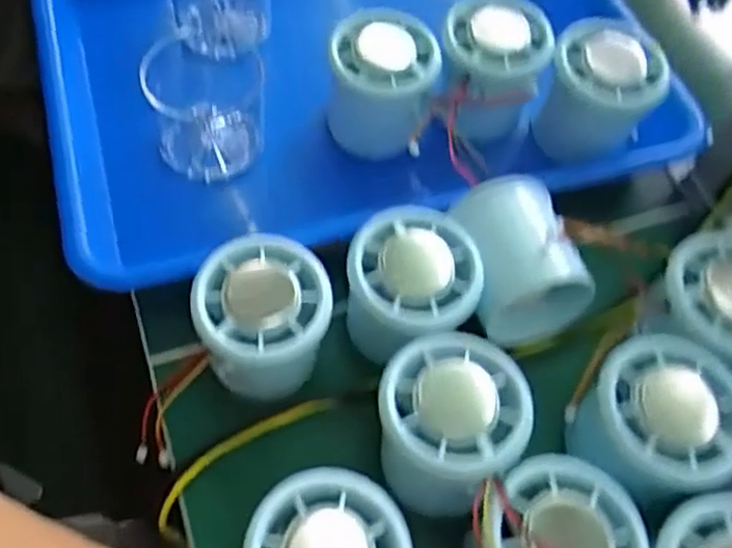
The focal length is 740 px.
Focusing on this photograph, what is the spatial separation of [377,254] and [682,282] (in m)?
0.131

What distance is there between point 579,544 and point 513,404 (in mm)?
52

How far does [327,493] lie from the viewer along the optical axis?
0.264 m

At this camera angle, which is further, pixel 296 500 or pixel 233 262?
pixel 233 262

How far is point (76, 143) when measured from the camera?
0.345 meters

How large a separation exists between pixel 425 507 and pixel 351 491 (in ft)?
0.182

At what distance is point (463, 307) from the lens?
310 millimetres

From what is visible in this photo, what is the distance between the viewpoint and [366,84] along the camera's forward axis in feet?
1.164

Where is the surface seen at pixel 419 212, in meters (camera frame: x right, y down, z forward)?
(0.023, -0.027, 0.324)

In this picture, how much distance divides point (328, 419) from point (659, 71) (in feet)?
0.773

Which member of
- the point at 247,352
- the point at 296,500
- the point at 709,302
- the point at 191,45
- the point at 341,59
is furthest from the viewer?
the point at 191,45

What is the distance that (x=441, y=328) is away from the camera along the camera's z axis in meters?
0.305

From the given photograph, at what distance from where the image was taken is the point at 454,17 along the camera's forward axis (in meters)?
0.378

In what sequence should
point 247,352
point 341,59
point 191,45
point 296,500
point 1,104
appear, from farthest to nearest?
point 1,104, point 191,45, point 341,59, point 247,352, point 296,500

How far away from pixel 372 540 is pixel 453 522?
0.068m

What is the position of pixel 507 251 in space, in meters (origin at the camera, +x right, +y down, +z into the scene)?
(0.060, -0.010, 0.319)

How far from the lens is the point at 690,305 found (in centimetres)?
32.4

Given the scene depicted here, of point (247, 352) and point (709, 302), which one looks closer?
point (247, 352)

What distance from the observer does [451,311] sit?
30.7cm

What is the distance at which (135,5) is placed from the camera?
452 mm

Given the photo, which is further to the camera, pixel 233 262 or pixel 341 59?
pixel 341 59

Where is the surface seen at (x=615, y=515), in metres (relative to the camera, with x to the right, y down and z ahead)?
(0.088, 0.086, 0.274)

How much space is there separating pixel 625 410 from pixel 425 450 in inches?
3.25
